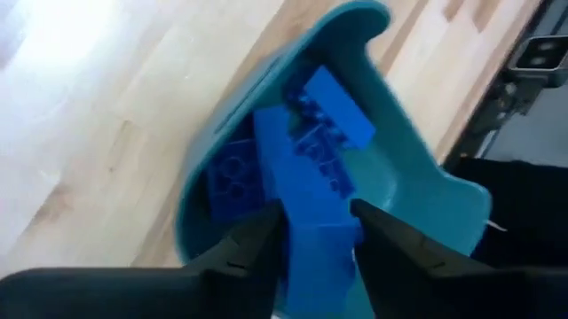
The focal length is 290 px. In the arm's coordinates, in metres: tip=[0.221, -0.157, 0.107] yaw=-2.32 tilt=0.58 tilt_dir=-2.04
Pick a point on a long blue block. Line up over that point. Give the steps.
Long blue block: at (310, 204)
Going straight down, the gripper lands at: (244, 177)
Offset right in the image: about -0.011 m (measured parallel to the ground, though from here the point appears right of the landing spot)
Offset up in the image: about 0.009 m (measured parallel to the ground, though from here the point appears below the landing spot)
Image right, in the arm's axes = (cos(yaw), sin(yaw)) = (cos(-2.32), sin(-2.32)) = (-0.681, -0.732)
Image up, in the arm's axes = (-sin(yaw), cos(yaw)) = (0.732, -0.681)
Move = offset right * image right + offset up * image up = -0.011 * (-0.681, -0.732) + 0.009 * (0.732, -0.681) = (0.014, 0.002) m
Target = tip + move = (0.221, -0.157) + (0.014, 0.002) = (0.235, -0.155) m
Distance to move = sqrt(0.014^2 + 0.002^2) = 0.014 m
Lined up to begin with (within 0.02 m)? 0.014 < 0.02, so yes
